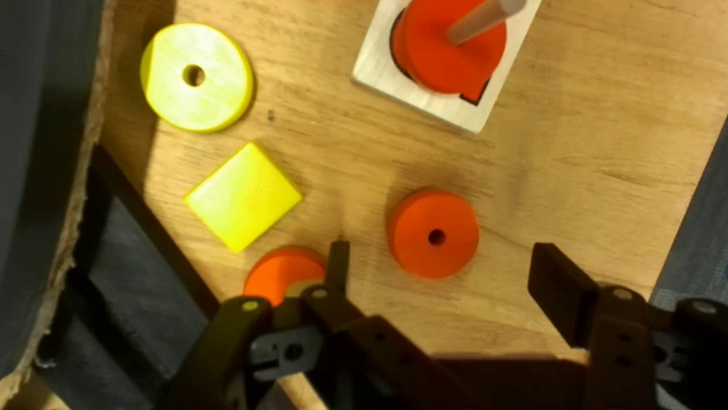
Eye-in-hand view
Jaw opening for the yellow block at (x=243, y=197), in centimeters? About 3.4 cm.
